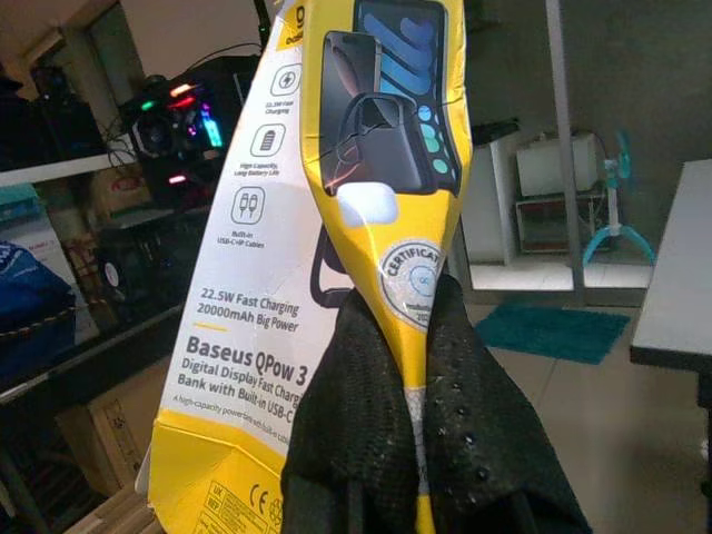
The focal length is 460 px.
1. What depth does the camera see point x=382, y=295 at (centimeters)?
I'd say 7.3 cm.
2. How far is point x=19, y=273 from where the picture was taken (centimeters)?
Its depth is about 99.2 cm.
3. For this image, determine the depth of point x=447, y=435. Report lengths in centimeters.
Its depth is about 6.0 cm.
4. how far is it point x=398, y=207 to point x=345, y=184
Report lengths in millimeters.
About 12 mm, straight-line.
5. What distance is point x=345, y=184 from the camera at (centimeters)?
About 8.4 cm.
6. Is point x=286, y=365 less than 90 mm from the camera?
No
